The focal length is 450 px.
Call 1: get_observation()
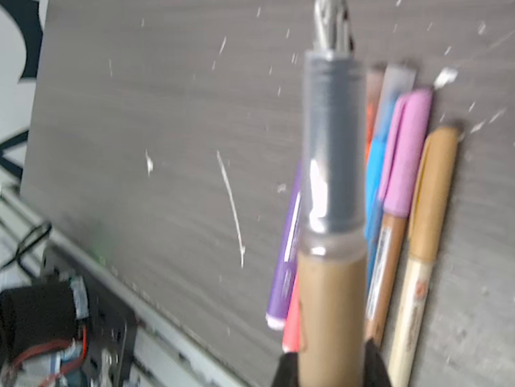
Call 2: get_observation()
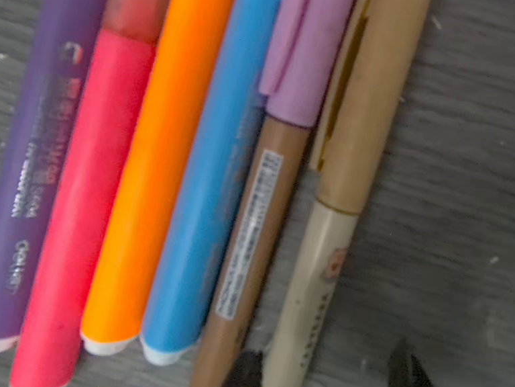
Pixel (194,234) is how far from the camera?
0.119 m.
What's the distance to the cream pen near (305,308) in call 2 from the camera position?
0.116 m.
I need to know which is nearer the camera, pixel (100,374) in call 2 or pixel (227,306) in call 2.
Pixel (227,306) in call 2.
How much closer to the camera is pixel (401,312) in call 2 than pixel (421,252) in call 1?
0.081 m.
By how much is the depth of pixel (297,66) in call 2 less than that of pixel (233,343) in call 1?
0.224 m.
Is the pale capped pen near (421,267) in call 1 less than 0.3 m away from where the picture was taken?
Yep.
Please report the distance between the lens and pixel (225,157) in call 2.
0.113 m.
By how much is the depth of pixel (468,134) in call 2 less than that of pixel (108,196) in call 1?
0.367 m.
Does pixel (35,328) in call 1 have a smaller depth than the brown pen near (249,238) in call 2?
Nope.
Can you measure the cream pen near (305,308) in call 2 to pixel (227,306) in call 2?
0.020 m.
